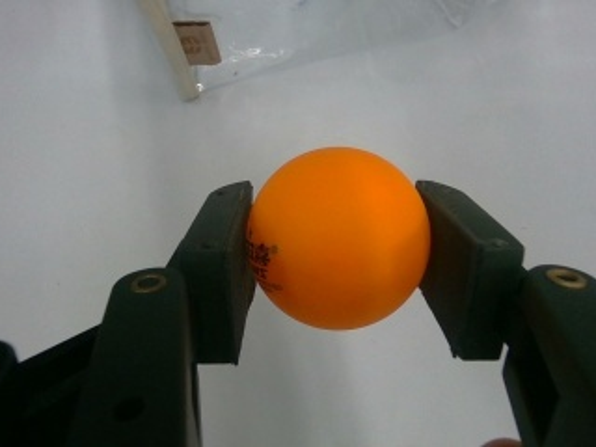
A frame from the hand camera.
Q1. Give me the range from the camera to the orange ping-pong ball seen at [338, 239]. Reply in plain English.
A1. Approximately 8.4 cm.

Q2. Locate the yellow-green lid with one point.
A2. This image doesn't seem to have a yellow-green lid in it.

